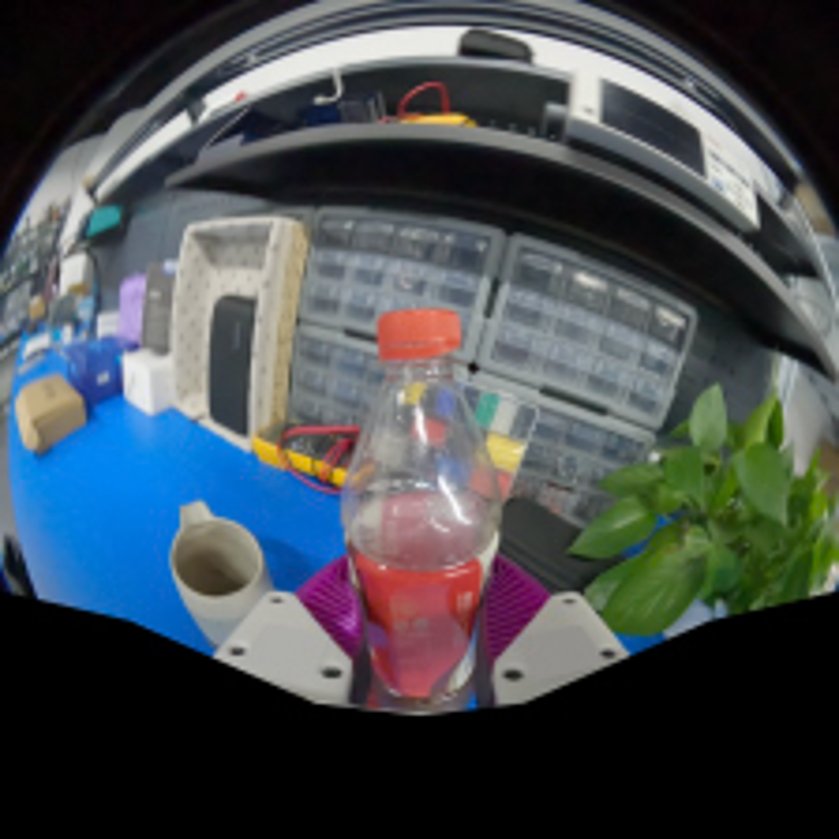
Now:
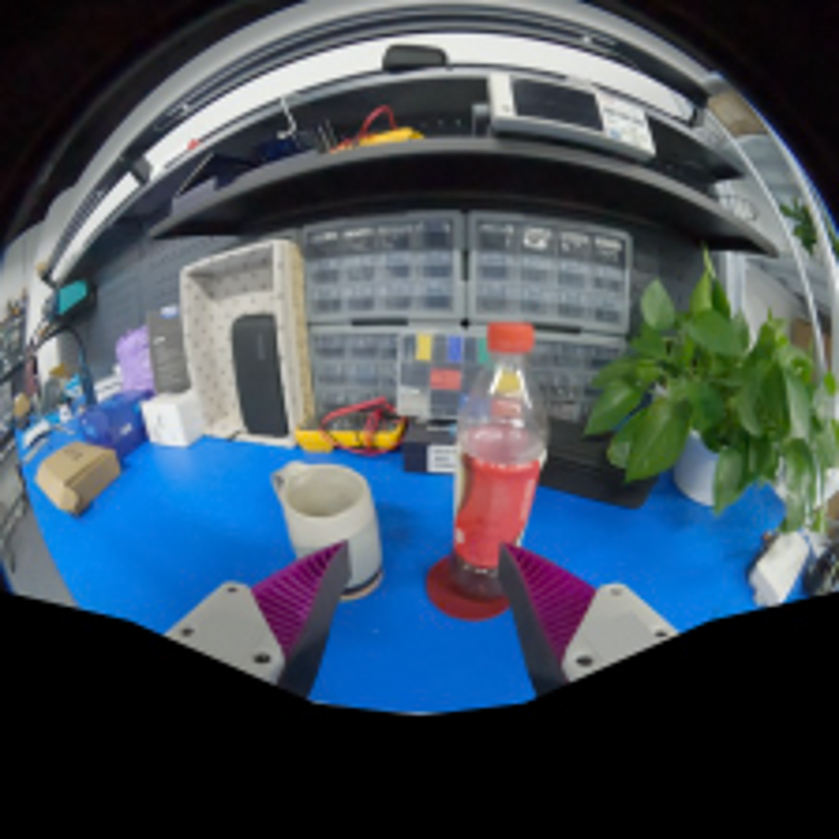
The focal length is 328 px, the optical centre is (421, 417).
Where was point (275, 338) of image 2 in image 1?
[251, 330]
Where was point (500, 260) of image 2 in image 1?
[535, 302]
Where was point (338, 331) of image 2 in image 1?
[328, 337]
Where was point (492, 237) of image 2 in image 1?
[533, 272]
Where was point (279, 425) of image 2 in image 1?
[239, 424]
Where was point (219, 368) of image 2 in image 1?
[203, 341]
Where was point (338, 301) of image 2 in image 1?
[337, 302]
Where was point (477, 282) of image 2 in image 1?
[501, 323]
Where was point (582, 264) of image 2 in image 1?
[633, 333]
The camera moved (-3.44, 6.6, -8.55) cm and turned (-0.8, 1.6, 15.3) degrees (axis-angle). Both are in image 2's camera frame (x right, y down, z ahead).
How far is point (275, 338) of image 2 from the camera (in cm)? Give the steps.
Match in image 1: (251, 330)
Lens distortion: too large to triangulate
Depth ≈ 47.1 cm
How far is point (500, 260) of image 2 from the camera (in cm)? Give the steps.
Match in image 1: (535, 302)
Lens distortion: too large to triangulate
Depth ≈ 45.6 cm
